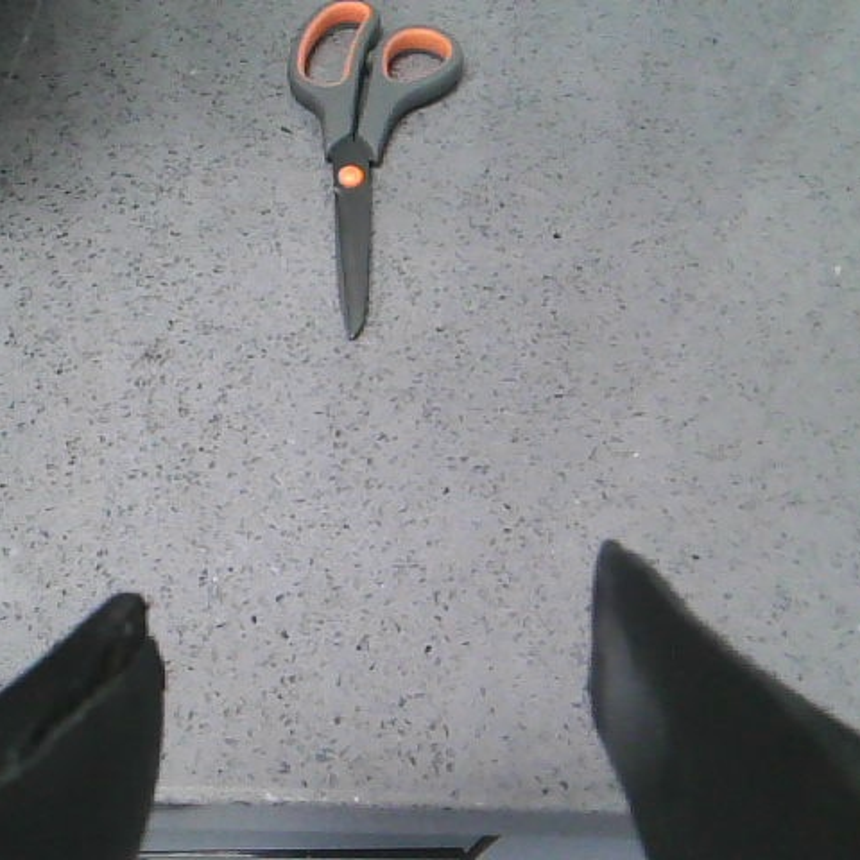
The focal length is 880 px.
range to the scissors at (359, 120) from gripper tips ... 31.1 cm
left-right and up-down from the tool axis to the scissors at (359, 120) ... 0.7 cm to the left; 5.3 cm up
